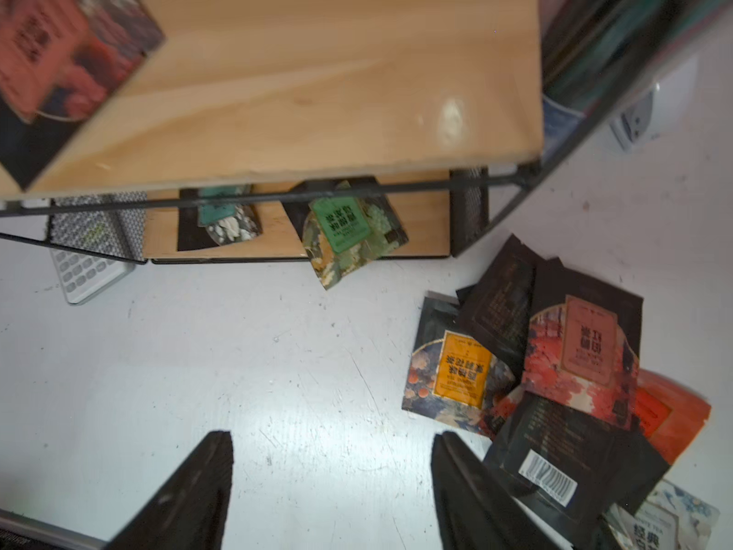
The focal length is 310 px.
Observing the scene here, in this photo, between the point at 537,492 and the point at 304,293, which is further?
the point at 304,293

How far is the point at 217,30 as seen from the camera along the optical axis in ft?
0.391

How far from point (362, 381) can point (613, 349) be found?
182 millimetres

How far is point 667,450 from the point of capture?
226mm

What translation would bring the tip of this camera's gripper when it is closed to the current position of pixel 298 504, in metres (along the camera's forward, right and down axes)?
(0.168, -0.052, 0.135)

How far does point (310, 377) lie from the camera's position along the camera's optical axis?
270 mm

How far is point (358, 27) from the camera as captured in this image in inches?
4.36

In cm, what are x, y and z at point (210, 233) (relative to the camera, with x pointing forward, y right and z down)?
(27.0, -14.3, -3.5)

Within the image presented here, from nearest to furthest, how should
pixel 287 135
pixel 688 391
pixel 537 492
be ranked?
pixel 287 135
pixel 537 492
pixel 688 391

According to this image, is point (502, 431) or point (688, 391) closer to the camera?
point (502, 431)

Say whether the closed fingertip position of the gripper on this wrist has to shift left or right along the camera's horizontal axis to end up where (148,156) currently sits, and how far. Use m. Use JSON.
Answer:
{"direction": "left", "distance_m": 0.081}

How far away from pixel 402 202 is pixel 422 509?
0.232 meters

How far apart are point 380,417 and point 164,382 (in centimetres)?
21.2

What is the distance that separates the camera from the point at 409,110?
104 millimetres

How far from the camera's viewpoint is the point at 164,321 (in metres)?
0.292

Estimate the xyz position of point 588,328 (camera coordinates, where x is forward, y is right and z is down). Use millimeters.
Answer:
(227, 152, 35)

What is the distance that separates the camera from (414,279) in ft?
0.873

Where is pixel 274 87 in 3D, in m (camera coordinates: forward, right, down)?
(0.113, -0.035, -0.066)

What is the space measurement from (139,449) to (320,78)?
0.352 m

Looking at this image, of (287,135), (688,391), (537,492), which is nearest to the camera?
(287,135)

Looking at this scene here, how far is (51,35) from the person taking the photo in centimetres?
12.7

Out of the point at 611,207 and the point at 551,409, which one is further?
the point at 611,207

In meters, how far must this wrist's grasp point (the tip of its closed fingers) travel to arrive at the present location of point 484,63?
0.122

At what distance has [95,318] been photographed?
30.3 centimetres

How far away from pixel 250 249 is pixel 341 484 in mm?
205

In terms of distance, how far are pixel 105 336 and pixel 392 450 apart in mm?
306

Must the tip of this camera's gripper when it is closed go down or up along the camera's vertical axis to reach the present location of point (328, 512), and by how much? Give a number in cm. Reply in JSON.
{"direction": "down", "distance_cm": 13.7}
